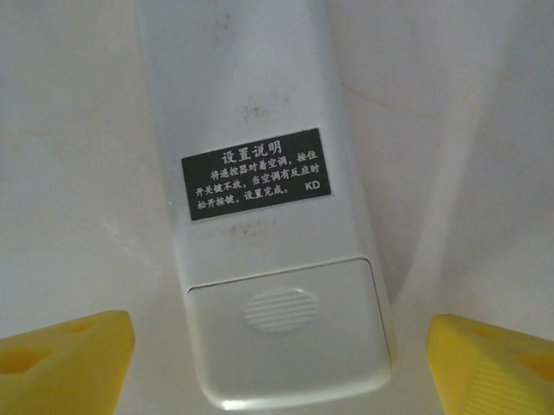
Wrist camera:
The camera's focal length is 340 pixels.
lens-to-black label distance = 9 centimeters
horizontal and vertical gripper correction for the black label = left 0 centimeters and up 4 centimeters
